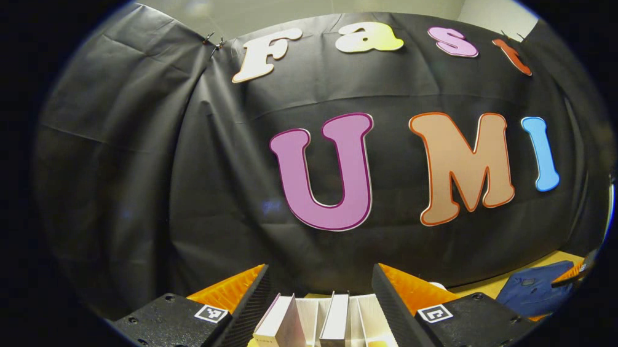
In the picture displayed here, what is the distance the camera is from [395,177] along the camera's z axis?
1.432 ft

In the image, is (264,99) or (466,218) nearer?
(466,218)

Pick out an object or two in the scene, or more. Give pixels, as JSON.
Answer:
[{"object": "pale pink book", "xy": [283, 338]}, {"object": "white-spined book", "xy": [337, 341]}, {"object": "bag", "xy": [529, 292]}]

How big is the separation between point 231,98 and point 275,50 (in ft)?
0.930

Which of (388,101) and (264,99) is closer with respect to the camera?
(388,101)

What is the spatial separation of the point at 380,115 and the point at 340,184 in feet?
0.746

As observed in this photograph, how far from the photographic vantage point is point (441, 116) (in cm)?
38.3

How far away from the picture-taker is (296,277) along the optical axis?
23.05 inches

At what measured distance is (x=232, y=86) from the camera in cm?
63.3

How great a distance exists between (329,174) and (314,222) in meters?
0.152

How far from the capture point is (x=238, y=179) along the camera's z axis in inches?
22.99

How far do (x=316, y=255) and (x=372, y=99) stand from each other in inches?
20.62

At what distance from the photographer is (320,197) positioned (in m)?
0.507

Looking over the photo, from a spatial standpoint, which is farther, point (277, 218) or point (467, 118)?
point (277, 218)

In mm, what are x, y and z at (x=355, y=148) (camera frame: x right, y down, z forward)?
(96, -59, 402)

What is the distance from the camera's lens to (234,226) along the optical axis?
22.55 inches

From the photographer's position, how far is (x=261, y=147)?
0.575 metres

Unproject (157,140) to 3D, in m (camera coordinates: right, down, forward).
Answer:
(-0.478, -0.119, 0.477)
